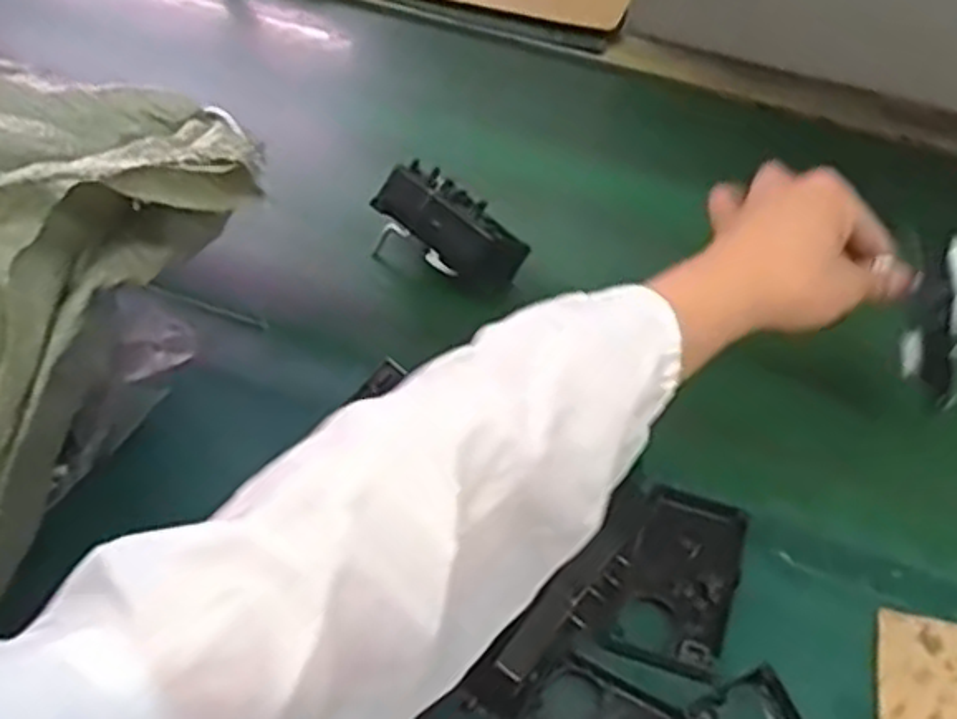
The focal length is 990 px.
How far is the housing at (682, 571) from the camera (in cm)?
55.2
